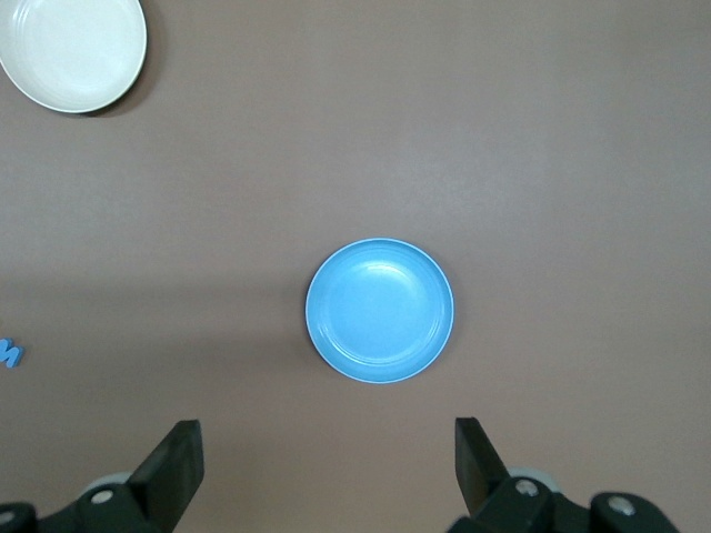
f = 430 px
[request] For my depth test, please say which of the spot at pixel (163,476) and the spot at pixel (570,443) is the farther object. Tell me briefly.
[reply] The spot at pixel (570,443), by depth.
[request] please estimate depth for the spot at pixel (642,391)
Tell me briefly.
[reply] Around 23.5 inches.
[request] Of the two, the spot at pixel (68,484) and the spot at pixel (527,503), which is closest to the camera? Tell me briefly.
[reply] The spot at pixel (527,503) is closer.
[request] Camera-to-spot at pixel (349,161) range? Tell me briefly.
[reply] Roughly 22.8 inches.
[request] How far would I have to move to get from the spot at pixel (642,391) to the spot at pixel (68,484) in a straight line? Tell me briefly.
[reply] I get 33.2 inches.
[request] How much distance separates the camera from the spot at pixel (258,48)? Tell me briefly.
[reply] It's 22.4 inches away.
